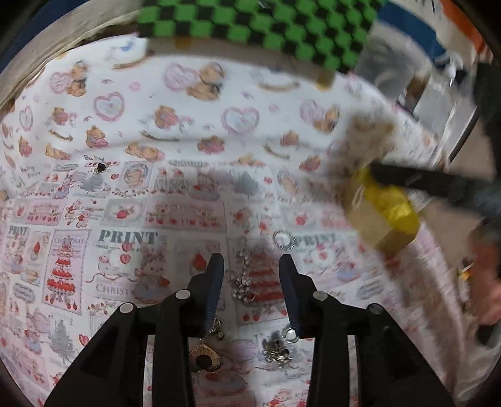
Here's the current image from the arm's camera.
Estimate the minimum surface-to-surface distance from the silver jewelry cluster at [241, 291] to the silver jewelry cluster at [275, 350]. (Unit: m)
0.034
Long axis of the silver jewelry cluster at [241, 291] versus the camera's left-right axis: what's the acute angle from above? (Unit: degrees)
83
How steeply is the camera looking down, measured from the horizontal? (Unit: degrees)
47
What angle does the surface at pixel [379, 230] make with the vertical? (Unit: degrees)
1
